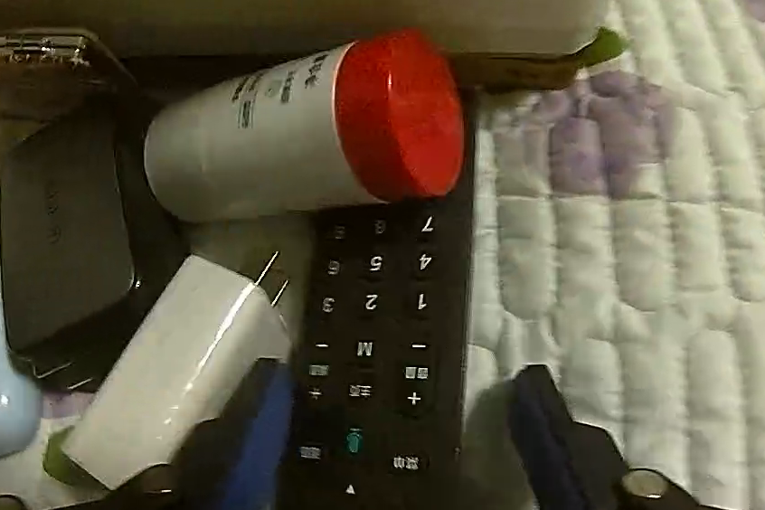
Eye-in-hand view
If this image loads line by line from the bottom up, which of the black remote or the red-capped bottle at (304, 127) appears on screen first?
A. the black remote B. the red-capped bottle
A.

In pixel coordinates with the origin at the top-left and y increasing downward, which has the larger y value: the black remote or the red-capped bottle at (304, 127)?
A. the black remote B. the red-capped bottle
A.

